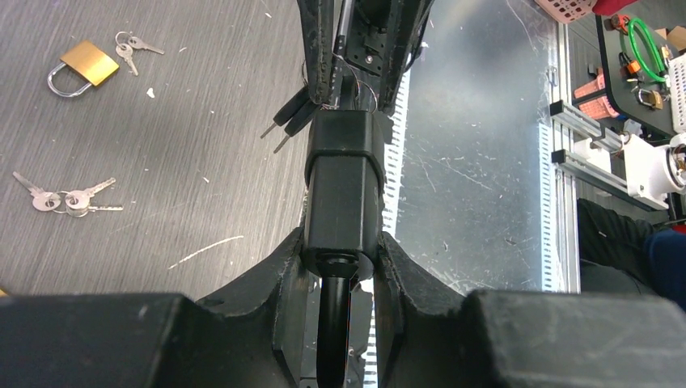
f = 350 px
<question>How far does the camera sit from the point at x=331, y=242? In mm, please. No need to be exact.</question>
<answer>101 mm</answer>
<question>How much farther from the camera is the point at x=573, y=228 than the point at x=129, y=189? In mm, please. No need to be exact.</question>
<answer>370 mm</answer>
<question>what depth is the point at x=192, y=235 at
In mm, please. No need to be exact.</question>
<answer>359 mm</answer>
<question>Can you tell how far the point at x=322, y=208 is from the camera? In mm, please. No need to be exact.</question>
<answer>104 mm</answer>
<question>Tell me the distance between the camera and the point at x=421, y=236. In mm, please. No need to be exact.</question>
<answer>506 mm</answer>
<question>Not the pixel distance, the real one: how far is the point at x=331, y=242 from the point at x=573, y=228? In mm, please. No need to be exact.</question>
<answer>774 mm</answer>
